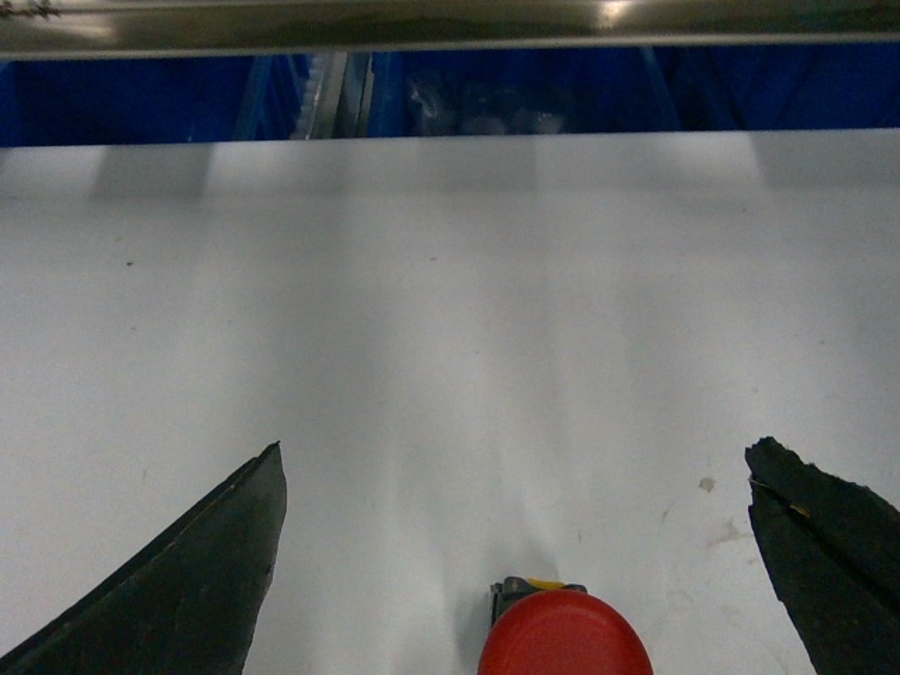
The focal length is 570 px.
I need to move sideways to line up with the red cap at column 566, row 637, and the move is 0.013 m to the right.
